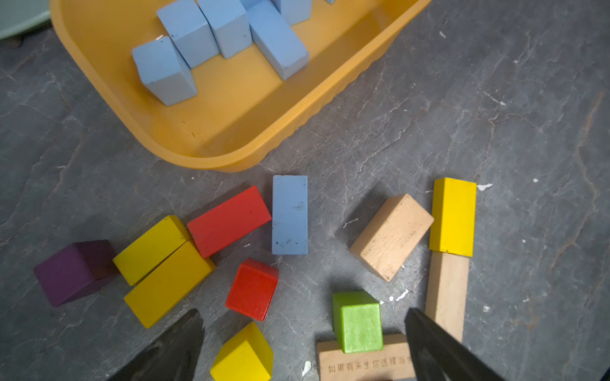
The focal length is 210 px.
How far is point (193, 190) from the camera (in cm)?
18.3
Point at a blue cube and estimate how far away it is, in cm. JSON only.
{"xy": [164, 70], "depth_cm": 15.9}
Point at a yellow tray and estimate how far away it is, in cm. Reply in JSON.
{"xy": [219, 131], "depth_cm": 18.7}
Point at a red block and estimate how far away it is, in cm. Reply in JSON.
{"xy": [242, 213], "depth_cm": 16.9}
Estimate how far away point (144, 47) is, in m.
0.16
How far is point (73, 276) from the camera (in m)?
0.14
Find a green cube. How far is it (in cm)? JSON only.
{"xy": [356, 311], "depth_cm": 15.2}
